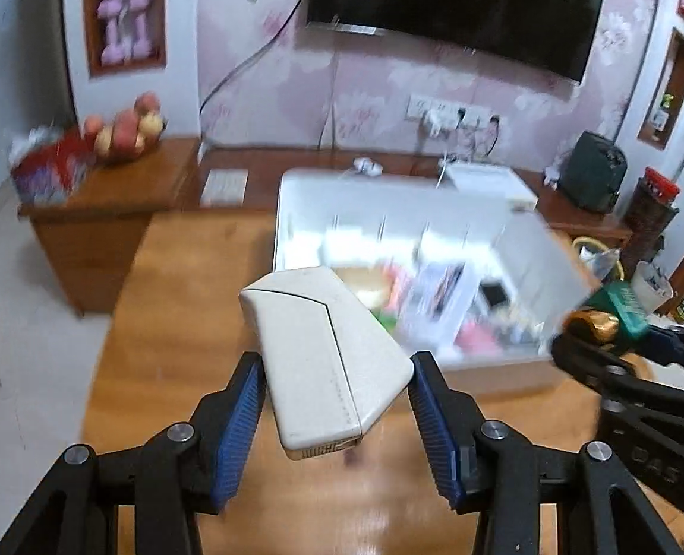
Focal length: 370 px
Question: 60cm — is pixel (630, 159) closer than that to the camera? True or false?
Answer: false

Question: the depth at the cream wedge-shaped box at (328, 364)?
Answer: approx. 10.3cm

Question: camera to pixel (354, 112) distance pls
Answer: approx. 117.6cm

Question: the camera and pixel (368, 83) more than 190cm apart? True or false?
Answer: false

